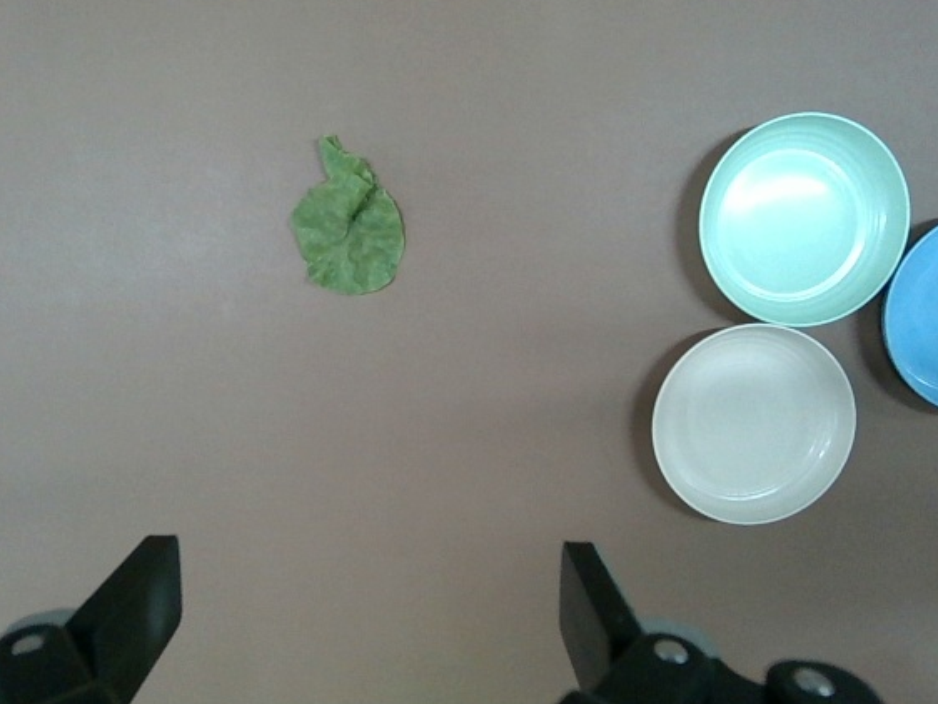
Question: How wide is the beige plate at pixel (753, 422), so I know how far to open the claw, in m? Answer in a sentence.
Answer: In reality, the beige plate at pixel (753, 422) is 0.203 m wide.

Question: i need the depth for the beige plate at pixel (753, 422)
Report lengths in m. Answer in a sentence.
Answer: The distance from the camera to the beige plate at pixel (753, 422) is 0.639 m.

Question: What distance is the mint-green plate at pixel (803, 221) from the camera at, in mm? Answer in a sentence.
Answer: In this image, the depth of the mint-green plate at pixel (803, 221) is roughly 618 mm.

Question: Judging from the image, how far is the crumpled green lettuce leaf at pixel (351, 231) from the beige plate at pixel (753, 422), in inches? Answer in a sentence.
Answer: The crumpled green lettuce leaf at pixel (351, 231) and the beige plate at pixel (753, 422) sit about 17.3 in from each other.

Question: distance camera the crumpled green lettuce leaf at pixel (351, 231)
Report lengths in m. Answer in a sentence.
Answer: The crumpled green lettuce leaf at pixel (351, 231) lies at roughly 0.615 m from the camera.

